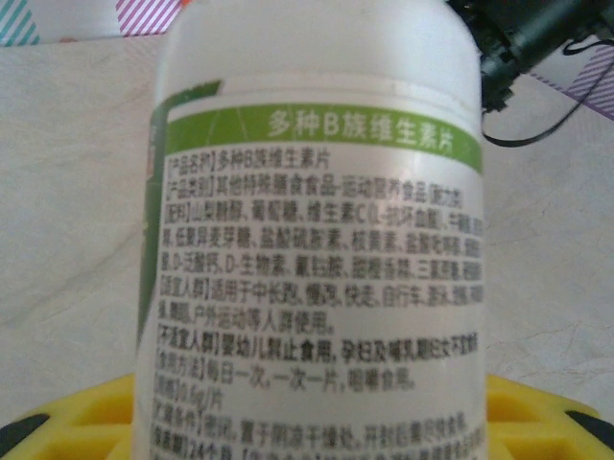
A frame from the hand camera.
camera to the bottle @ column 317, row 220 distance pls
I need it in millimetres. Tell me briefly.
I'd say 46 mm.
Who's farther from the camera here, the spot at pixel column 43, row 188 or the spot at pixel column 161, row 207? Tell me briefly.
I think the spot at pixel column 43, row 188.
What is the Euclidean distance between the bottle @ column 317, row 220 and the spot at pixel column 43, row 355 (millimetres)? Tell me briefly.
About 224 mm, straight-line.
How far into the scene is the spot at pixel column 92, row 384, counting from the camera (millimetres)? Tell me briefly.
About 198 mm.
